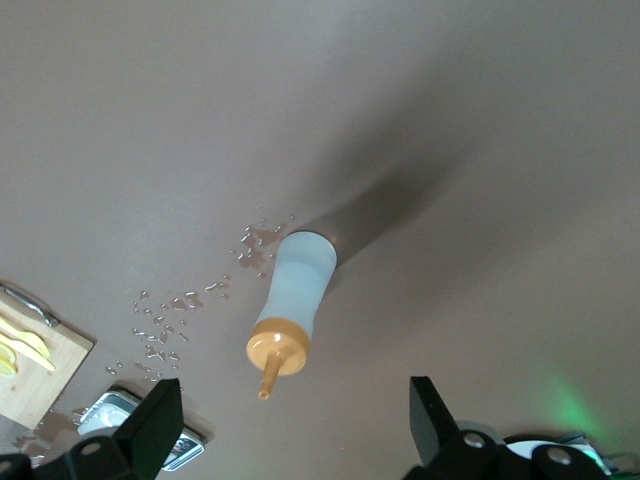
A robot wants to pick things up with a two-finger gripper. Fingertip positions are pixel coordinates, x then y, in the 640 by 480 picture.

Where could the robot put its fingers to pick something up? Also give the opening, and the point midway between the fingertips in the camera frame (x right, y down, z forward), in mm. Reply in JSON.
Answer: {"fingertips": [[243, 366], [306, 367]], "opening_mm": 57, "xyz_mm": [-41, 108, 332]}

